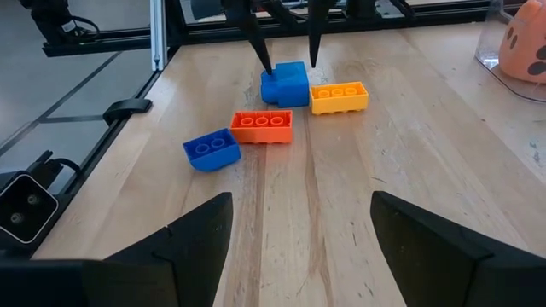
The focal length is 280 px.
Suppose the yellow brick at 339,96 and the rounded blue brick at 210,149 switched positions. On which side of the yellow brick at 339,96 would the rounded blue brick at 210,149 then be, left or right?
=> right
Drawing a vertical divider line midway between the yellow brick at 339,96 and the rounded blue brick at 210,149, which side of it is the yellow brick at 339,96 on, right or left?
=> right
